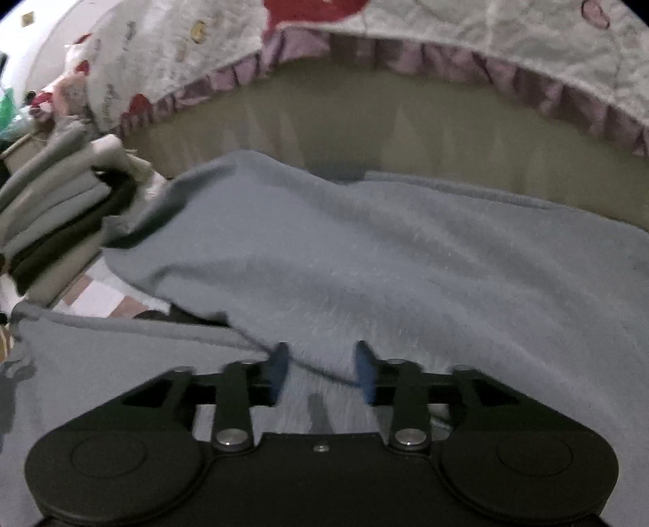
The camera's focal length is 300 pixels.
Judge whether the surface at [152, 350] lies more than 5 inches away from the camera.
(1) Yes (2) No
(1)
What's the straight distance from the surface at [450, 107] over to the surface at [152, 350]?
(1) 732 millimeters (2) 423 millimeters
(2)
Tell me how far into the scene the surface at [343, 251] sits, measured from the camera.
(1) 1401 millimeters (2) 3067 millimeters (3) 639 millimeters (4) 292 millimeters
(4)
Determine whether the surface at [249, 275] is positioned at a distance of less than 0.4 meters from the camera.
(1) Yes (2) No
(1)
